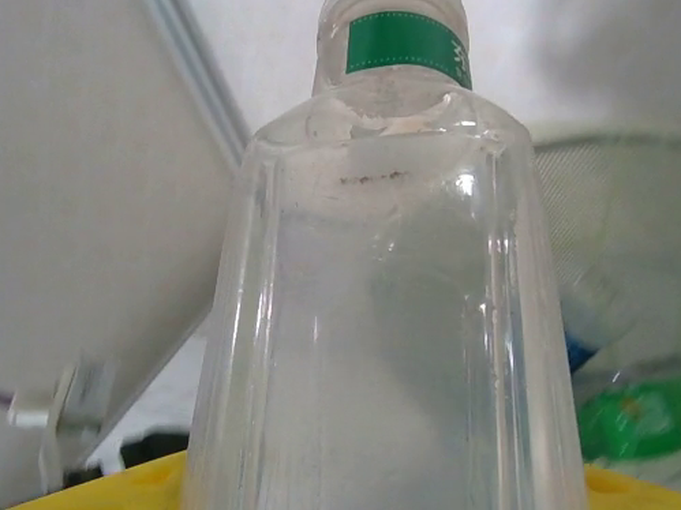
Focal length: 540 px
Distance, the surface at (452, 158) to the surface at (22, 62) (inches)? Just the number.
27.0
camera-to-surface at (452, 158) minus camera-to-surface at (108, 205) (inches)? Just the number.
-25.6
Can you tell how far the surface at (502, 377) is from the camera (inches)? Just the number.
2.8
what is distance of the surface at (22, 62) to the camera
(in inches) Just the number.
24.8
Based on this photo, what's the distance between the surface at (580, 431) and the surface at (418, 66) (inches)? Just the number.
13.2
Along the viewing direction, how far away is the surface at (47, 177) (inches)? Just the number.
26.2
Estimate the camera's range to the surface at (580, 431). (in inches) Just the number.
14.3
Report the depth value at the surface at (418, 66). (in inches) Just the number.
4.4
